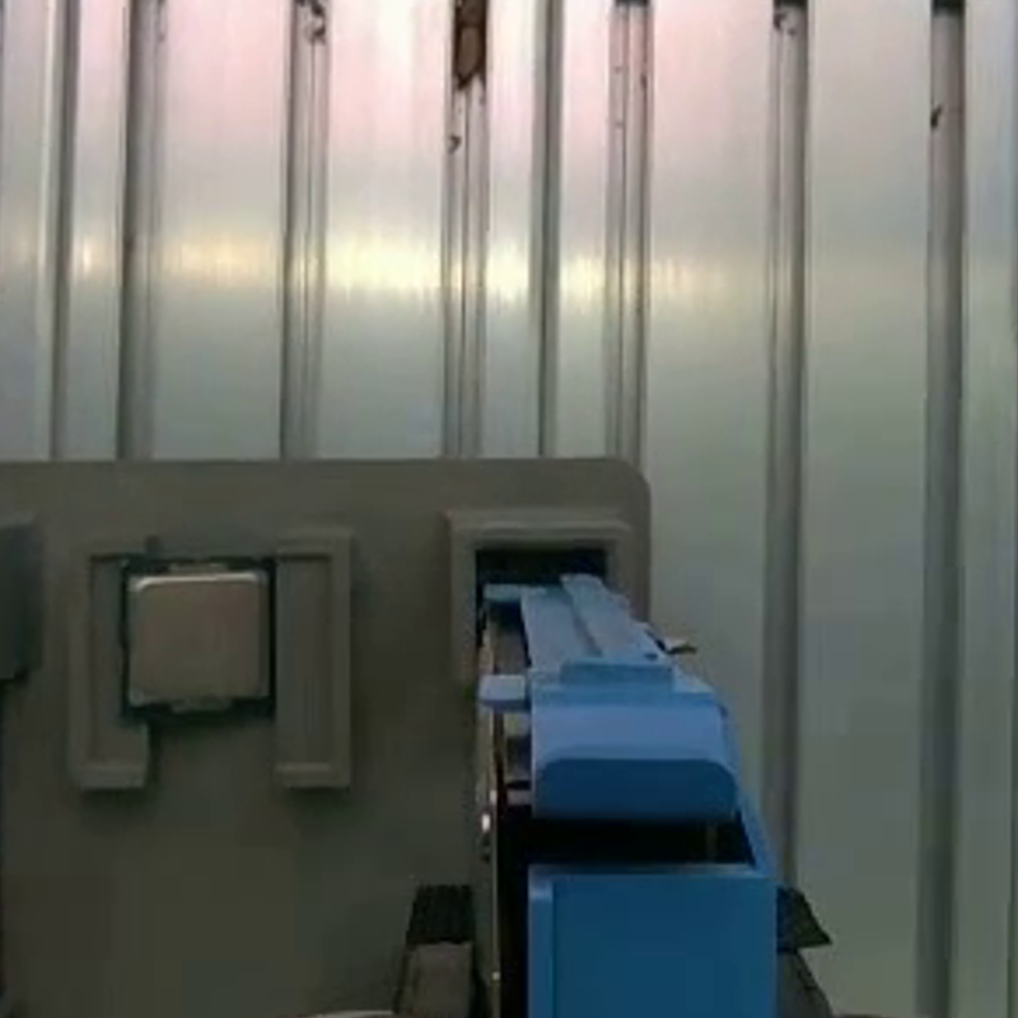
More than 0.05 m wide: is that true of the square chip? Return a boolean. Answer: false
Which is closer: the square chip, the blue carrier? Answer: It looks like the blue carrier is nearer.
